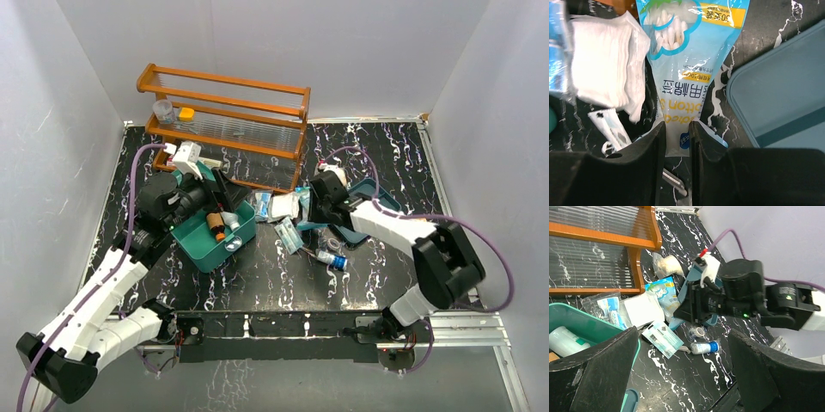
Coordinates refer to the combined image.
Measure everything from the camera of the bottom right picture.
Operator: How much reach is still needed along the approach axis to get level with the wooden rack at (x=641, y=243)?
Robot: 251 mm
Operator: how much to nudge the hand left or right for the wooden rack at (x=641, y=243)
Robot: left: 88 mm
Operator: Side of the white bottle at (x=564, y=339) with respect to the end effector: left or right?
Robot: left
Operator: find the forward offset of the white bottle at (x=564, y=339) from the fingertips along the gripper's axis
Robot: 73 mm
